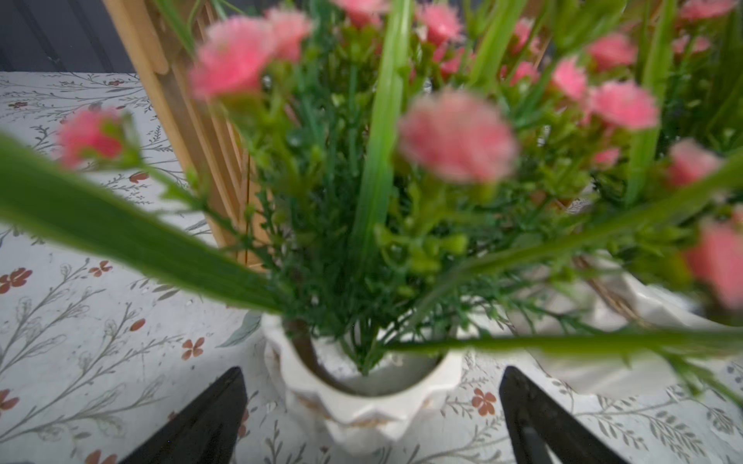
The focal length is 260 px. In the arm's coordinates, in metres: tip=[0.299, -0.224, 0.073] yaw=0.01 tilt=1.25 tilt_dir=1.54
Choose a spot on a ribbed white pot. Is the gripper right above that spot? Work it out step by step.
Ribbed white pot: pixel (365, 422)
Spot straight below the gripper: (356, 417)
Gap right in the picture ≈ -0.002 m
Gap up in the picture ≈ -0.014 m
Picture right, in the arm's axes = (cos(yaw), sin(yaw)) = (cos(0.01), sin(0.01)) = (1.000, 0.010)
Picture up, in the arm's axes = (-sin(yaw), cos(yaw)) = (-0.010, 1.000)
Move = gap right × picture right + gap up × picture up = -0.002 × (1.000, 0.010) + (-0.014) × (-0.010, 1.000) = (-0.002, -0.014) m
New position = tip + move = (0.299, -0.224) + (-0.002, -0.014) = (0.297, -0.238) m
Distance to move = √((-0.002)² + (-0.014)²) = 0.014 m
Lined up (within 0.02 m)? 0.014 < 0.02, so yes
